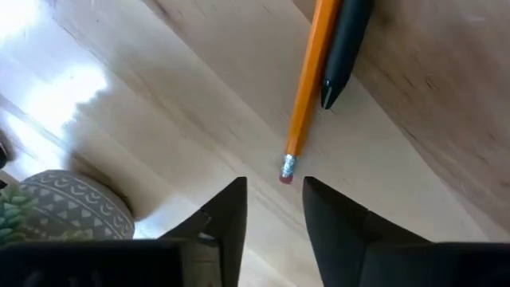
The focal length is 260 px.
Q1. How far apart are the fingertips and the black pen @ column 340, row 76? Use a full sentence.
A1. Distance from the claw tips to the black pen @ column 340, row 76 is estimated at 5.1 cm.

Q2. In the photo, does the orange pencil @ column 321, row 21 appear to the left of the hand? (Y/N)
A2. N

